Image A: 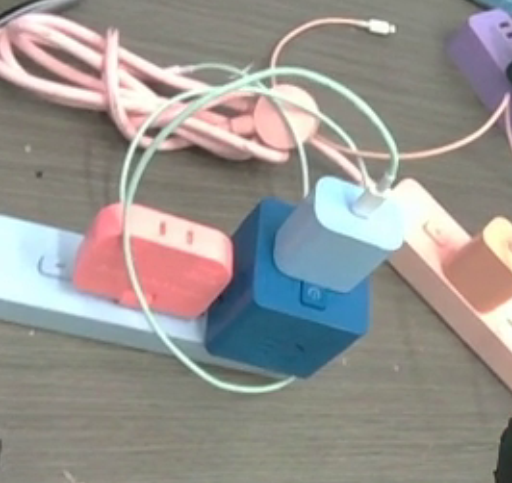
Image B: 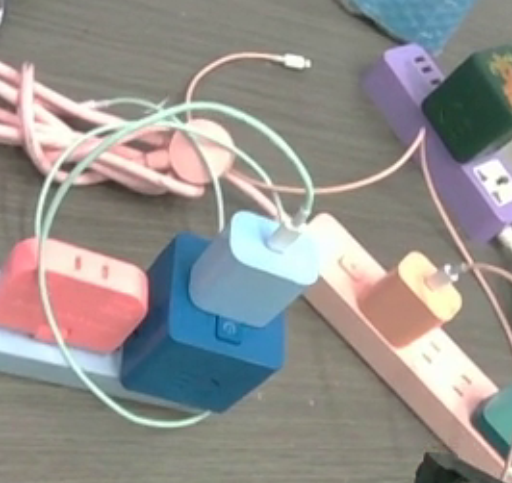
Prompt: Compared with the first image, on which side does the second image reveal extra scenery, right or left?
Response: Right

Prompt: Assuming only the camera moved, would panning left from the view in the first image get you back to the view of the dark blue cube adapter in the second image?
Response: No

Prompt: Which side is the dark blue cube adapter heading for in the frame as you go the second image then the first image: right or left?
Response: Right

